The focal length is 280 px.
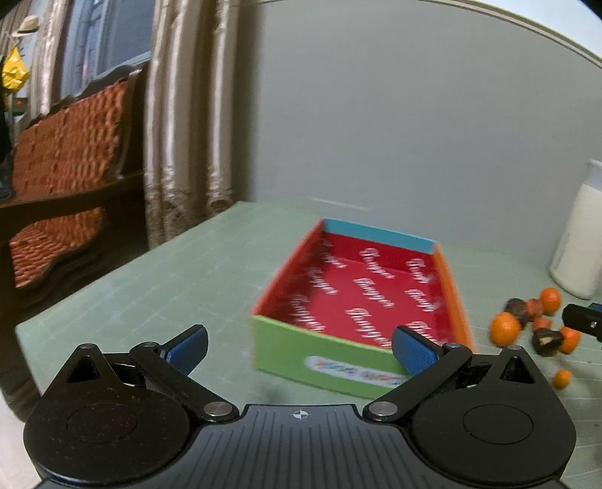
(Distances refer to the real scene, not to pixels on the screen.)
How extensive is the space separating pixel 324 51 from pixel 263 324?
0.58 m

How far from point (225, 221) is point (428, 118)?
0.45 metres

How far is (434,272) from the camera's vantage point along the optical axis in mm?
334

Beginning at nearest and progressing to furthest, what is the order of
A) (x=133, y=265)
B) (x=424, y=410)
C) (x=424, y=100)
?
(x=424, y=410) → (x=133, y=265) → (x=424, y=100)

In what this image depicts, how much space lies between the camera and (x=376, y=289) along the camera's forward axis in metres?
0.34

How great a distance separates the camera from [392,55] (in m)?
0.44

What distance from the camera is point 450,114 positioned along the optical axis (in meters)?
0.44

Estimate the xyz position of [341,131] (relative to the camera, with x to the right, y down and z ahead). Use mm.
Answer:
(86, -270, 545)

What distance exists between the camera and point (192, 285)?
314 millimetres

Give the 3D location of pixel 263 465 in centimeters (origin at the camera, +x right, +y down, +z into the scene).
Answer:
(-0.7, 3.9, 4.3)

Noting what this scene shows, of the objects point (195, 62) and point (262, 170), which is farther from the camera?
point (262, 170)

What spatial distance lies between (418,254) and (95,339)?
402 mm

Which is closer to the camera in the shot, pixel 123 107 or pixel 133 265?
pixel 133 265

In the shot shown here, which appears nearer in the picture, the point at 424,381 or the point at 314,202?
the point at 424,381

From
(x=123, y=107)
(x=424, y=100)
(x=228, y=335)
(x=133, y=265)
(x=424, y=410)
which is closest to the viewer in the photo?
(x=424, y=410)

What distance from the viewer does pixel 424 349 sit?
103mm

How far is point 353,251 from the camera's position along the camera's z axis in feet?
1.29

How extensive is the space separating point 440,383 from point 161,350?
96mm

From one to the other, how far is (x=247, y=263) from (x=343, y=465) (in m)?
0.34

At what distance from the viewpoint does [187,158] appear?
562 mm

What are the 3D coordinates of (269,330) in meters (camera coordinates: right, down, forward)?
(-0.021, 0.049, 0.187)

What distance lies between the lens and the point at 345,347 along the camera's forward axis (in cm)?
17.2

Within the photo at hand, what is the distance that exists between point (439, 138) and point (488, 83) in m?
0.17
